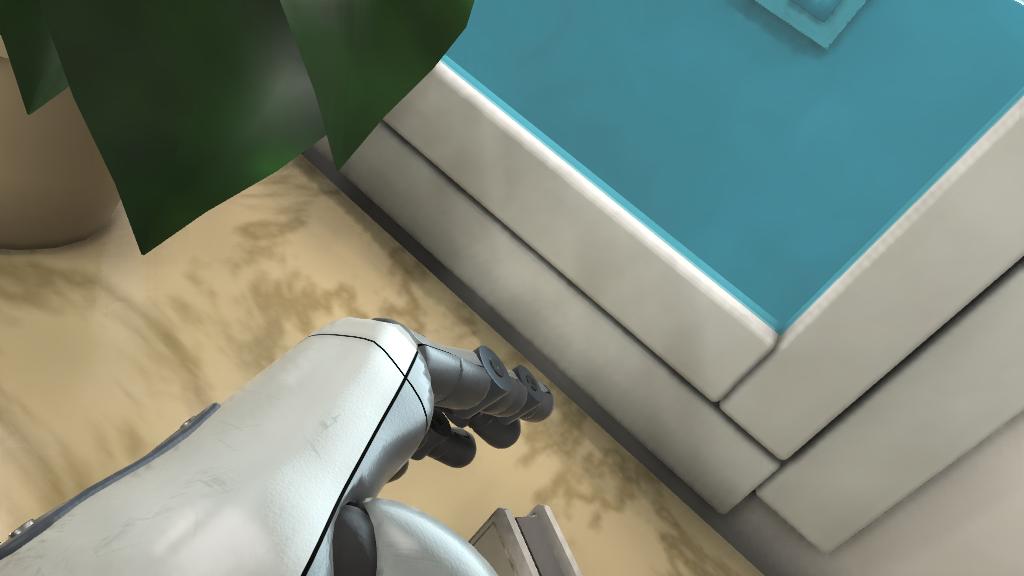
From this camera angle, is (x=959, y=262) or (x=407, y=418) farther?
(x=959, y=262)

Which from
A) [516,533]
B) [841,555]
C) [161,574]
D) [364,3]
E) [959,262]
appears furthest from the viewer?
[841,555]

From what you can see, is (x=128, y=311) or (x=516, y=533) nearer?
(x=516, y=533)

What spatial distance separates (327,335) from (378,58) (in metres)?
0.066

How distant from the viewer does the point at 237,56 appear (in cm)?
14.3

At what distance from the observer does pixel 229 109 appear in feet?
0.476

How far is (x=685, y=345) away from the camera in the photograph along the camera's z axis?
423mm

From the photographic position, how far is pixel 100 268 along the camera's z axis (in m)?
0.325

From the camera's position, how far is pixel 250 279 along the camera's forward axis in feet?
1.244

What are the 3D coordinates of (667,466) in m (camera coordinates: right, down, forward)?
(0.118, 0.135, 0.480)

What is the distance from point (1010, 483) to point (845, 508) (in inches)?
3.66

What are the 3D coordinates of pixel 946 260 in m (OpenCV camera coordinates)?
(0.237, -0.015, 0.347)

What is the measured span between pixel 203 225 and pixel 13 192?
116mm

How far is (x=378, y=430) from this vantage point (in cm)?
11.1

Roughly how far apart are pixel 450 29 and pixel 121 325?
242 millimetres

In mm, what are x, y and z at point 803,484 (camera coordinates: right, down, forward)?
(191, 129, 416)

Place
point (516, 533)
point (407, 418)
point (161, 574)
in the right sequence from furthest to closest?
point (516, 533)
point (407, 418)
point (161, 574)

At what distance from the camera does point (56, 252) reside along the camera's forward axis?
12.49 inches

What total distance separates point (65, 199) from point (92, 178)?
1.6 cm

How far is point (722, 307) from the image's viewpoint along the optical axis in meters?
0.407

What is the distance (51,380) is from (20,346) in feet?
0.071

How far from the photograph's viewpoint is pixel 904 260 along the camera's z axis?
356mm

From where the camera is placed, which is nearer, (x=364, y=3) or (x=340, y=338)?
(x=340, y=338)
